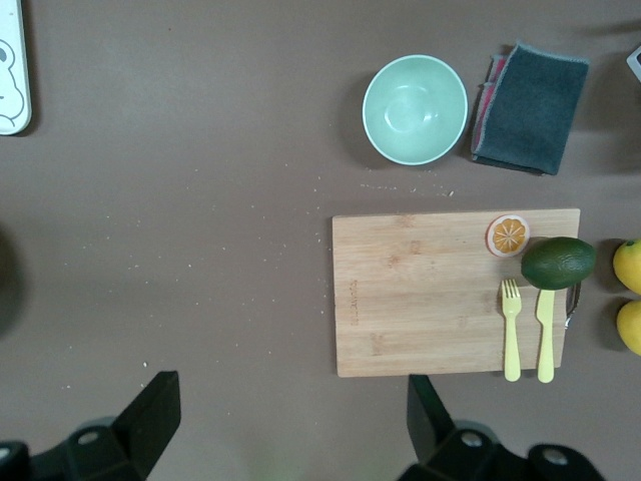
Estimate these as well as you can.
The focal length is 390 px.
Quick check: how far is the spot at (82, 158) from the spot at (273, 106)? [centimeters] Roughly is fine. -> Roughly 26 centimeters
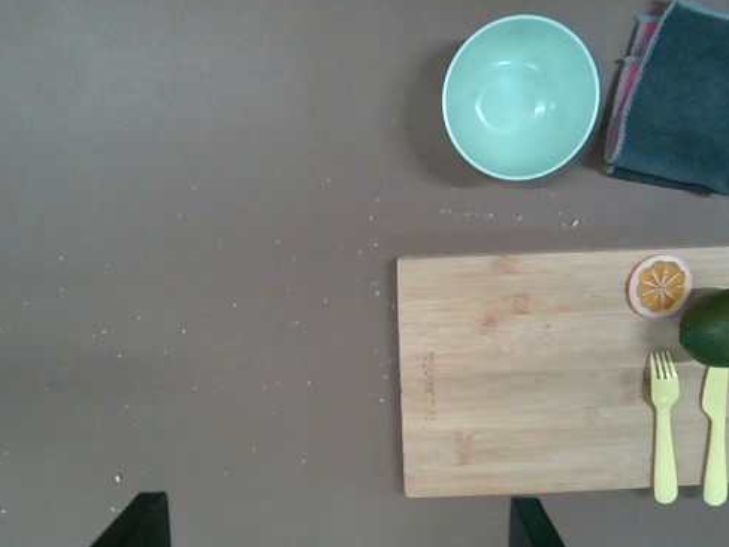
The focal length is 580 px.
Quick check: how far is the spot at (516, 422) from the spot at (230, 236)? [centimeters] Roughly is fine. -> Roughly 31 centimeters
